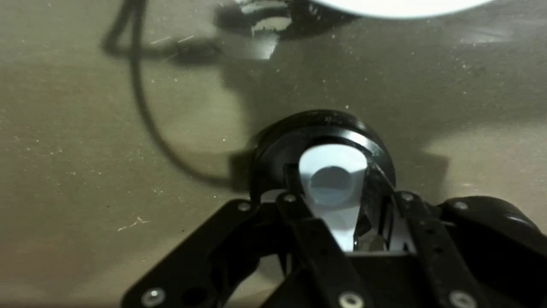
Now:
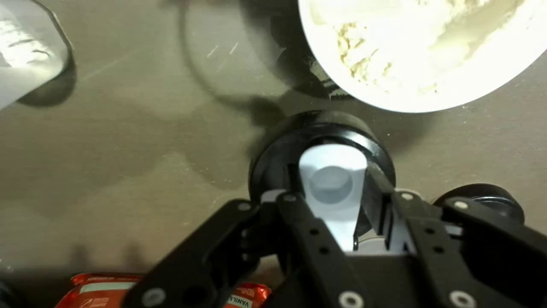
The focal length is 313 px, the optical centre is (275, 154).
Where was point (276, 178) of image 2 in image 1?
moved
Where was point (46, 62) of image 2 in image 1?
out of view
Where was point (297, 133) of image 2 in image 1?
moved
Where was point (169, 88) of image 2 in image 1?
out of view
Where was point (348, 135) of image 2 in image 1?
moved
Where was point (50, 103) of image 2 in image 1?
out of view
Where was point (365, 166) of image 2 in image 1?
moved
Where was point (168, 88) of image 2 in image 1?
out of view
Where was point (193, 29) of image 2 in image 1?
out of view
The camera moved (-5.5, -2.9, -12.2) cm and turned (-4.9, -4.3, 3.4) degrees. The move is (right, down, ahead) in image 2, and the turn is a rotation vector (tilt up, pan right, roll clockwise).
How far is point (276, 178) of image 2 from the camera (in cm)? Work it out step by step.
In image 1: it moved, so can't triangulate
Depth by eye ≈ 19.2 cm
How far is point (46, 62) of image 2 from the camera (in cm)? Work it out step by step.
In image 1: out of view, so can't triangulate
Depth by eye ≈ 26.1 cm
